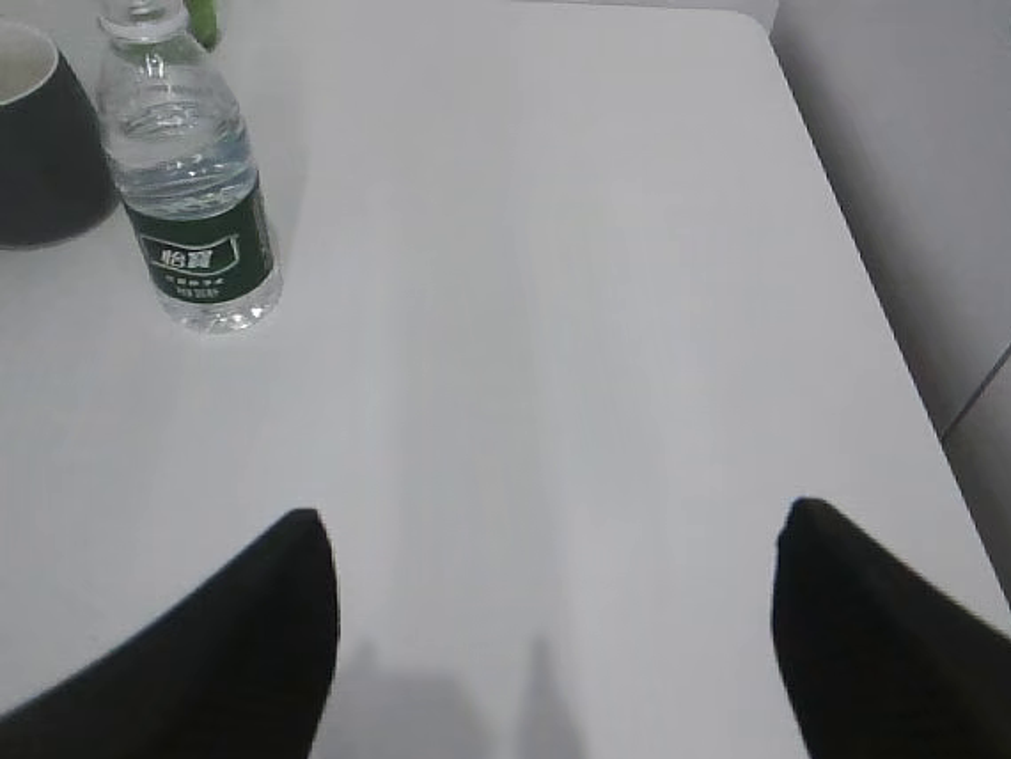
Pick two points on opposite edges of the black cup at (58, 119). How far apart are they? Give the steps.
Real span ~ 9.6 cm
Edges: (58, 48), (58, 240)
Span in the image = 240 - 48 = 192 px
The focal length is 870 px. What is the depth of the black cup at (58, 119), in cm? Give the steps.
Distance = focal length * real span / span in the image = 870 * 9.6 / 192 = 43.5 cm
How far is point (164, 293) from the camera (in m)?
0.403
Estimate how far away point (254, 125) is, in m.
0.533
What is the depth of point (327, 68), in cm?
57.9
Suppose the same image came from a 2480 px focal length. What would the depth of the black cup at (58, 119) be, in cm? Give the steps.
Distance = focal length * real span / span in the image = 2480 * 9.6 / 192 = 124.0 cm
